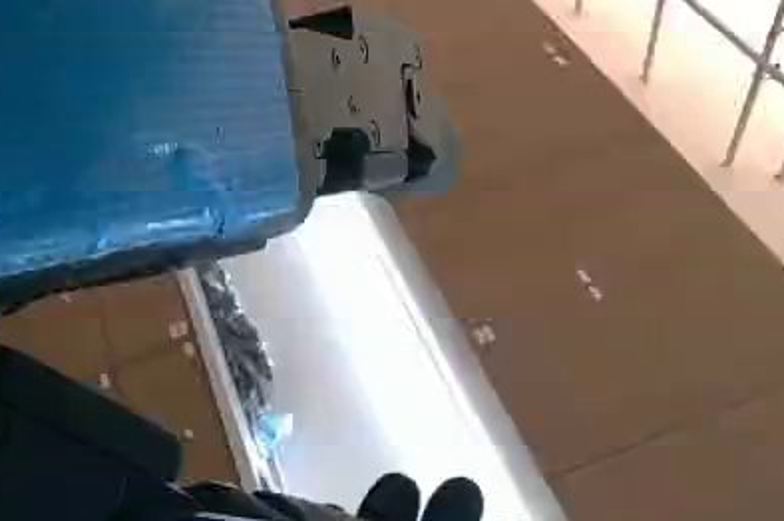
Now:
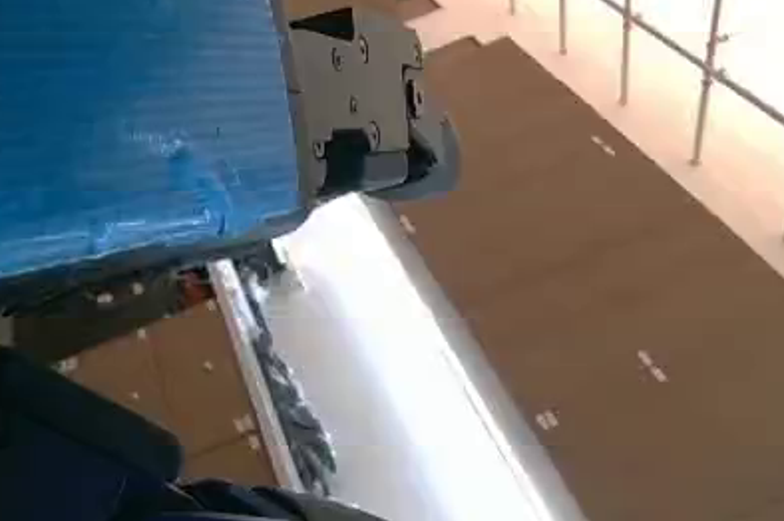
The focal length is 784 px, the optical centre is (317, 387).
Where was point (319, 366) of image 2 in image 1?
[258, 274]
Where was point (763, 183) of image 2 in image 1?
[711, 106]
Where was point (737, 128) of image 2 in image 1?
[691, 47]
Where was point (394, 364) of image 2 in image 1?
[335, 274]
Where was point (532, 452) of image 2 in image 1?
[468, 366]
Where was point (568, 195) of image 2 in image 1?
[517, 106]
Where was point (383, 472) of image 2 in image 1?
[319, 382]
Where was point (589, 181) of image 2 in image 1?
[540, 92]
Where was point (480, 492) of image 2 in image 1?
[415, 404]
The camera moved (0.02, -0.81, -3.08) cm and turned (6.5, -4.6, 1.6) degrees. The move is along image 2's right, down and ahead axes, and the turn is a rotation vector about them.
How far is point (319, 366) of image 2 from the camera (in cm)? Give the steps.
Match in image 1: (258, 274)
Lens distortion: small
With the camera's turn undone = (258, 274) rotated by (-6.5, 4.6, -1.6) degrees = (320, 365)
Disparity in x = 320 - 319 = 1 px, too small to triangulate
Depth ≈ 282.5 cm
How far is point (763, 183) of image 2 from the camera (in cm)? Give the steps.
Match in image 1: (711, 106)
Lens distortion: small
With the camera's turn undone = (711, 106) rotated by (-6.5, 4.6, -1.6) degrees = (771, 181)
Disparity in x = 771 - 763 = 8 px, too small to triangulate
Depth ≈ 260.8 cm
